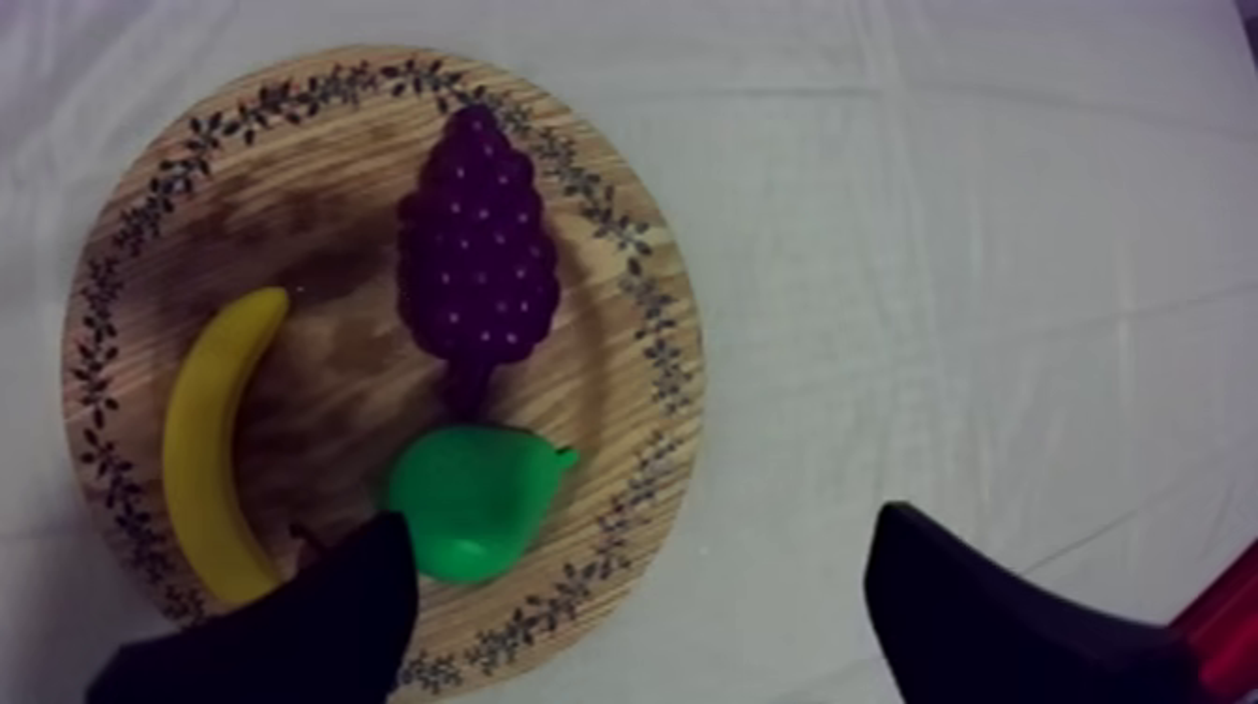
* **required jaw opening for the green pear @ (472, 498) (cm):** 7.2
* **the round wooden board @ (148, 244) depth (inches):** 11.5
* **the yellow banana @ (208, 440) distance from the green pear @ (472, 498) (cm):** 12.3
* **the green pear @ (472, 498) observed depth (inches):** 12.1
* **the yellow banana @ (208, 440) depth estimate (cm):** 27.9
